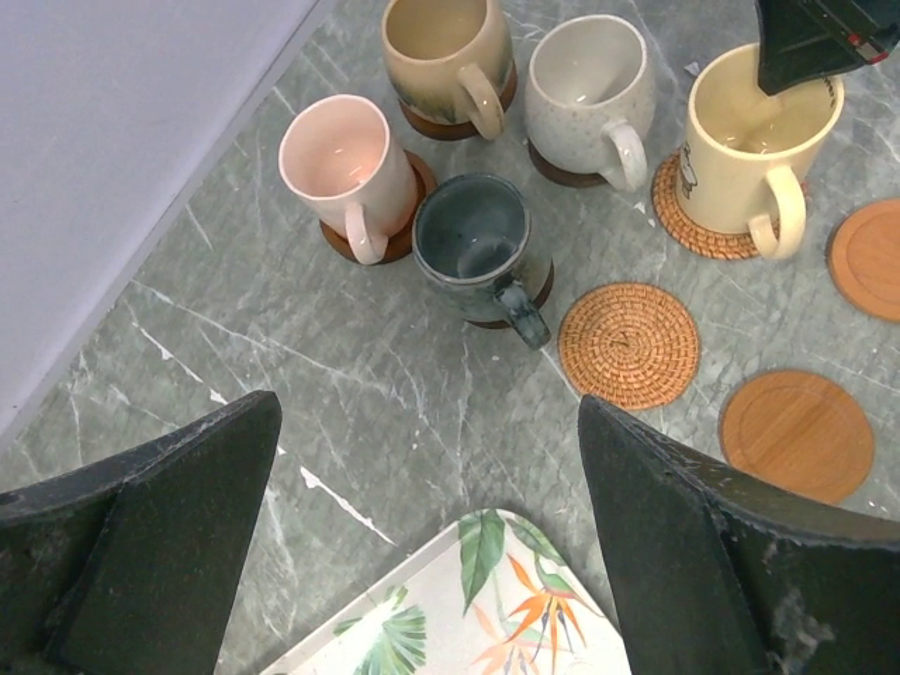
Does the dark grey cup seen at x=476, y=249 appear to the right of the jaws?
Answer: Yes
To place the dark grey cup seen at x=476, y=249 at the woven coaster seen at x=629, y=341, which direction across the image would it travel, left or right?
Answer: Right
